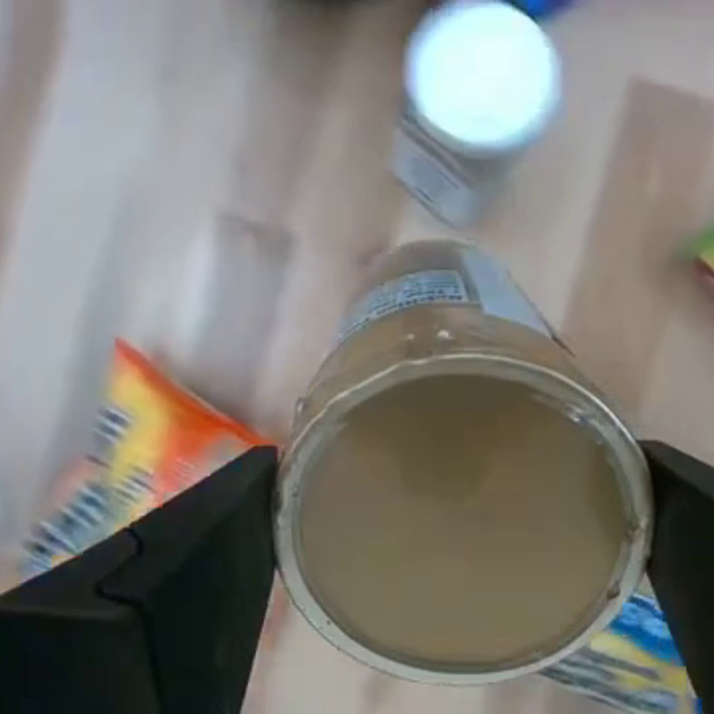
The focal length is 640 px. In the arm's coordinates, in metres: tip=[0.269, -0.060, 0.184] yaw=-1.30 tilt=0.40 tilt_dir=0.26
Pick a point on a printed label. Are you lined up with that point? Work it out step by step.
Printed label: pixel (409, 294)
Going straight down, the gripper lands at: (464, 475)
Gap right in the picture ≈ -0.009 m
Gap up in the picture ≈ 0.034 m
Picture right, in the arm's axes = (cos(yaw), sin(yaw)) = (cos(-1.30), sin(-1.30)) = (0.267, -0.964)
Picture up, in the arm's axes = (-sin(yaw), cos(yaw)) = (0.964, 0.267)
Move = gap right * picture right + gap up * picture up = -0.009 * (0.267, -0.964) + 0.034 * (0.964, 0.267) = (0.030, 0.018) m
Goal = tip + move = (0.269, -0.060) + (0.030, 0.018) = (0.299, -0.042) m
Length of the move = sqrt(0.030^2 + 0.018^2) = 0.035 m
Lined up (within 0.02 m)? 0.035 >= 0.02, so no
